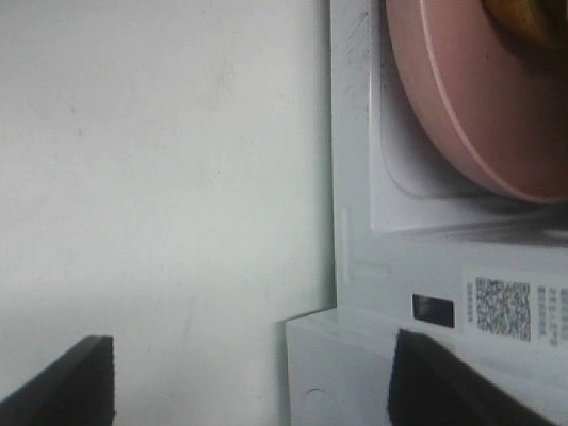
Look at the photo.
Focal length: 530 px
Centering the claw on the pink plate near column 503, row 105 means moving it 142 millimetres right and 33 millimetres up.
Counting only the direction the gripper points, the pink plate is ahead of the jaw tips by 198 millimetres.
